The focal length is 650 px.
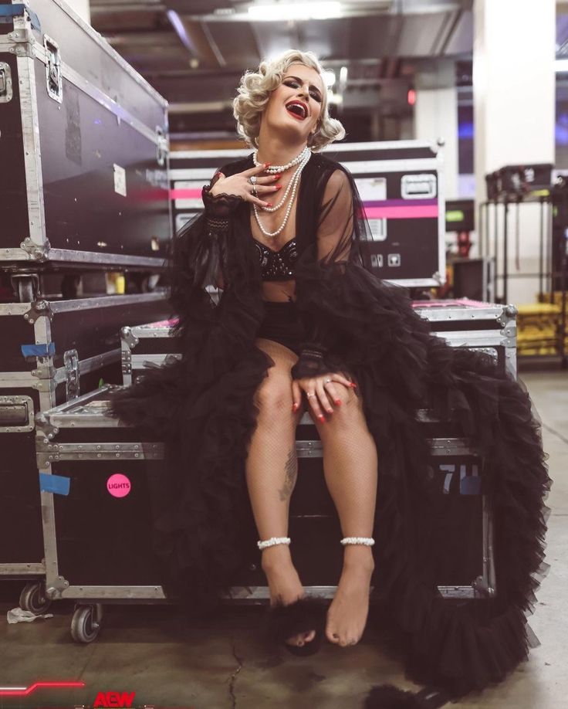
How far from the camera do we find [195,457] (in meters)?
1.54

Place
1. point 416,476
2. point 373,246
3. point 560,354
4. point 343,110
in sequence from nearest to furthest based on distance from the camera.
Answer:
point 416,476, point 373,246, point 560,354, point 343,110

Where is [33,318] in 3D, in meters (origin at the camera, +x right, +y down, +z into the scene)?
(-0.70, -0.10, 1.80)

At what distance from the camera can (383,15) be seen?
24.1ft

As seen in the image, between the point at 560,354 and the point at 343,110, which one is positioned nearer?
the point at 560,354

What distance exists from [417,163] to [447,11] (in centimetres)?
545

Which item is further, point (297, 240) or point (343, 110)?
point (343, 110)

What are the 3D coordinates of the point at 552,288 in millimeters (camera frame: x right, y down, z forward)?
(2484, -611, 6016)

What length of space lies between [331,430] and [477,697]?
67 cm

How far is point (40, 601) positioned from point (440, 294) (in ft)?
17.7

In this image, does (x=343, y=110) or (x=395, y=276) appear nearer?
(x=395, y=276)

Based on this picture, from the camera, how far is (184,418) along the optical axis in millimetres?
1569

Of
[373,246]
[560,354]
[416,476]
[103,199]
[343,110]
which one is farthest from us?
[343,110]

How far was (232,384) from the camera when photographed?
155cm

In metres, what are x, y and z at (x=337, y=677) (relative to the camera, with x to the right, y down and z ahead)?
(0.12, 0.75, 1.51)

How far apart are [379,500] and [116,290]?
4.44m

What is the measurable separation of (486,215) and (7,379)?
5.41 m

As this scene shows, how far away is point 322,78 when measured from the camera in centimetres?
183

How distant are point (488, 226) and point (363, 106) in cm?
563

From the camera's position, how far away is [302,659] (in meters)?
1.60

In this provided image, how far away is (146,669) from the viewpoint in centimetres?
156

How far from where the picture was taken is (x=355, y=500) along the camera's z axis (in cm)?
148

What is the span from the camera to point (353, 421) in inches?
60.3
